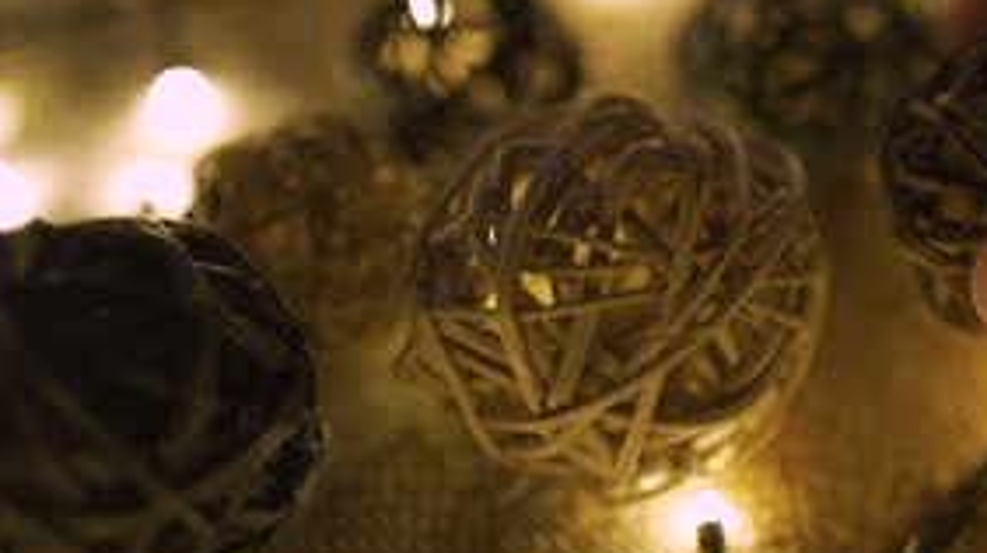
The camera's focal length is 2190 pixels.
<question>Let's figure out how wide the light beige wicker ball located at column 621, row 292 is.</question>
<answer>approx. 0.043 m</answer>
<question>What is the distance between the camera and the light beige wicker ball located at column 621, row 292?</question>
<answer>approx. 0.229 m</answer>
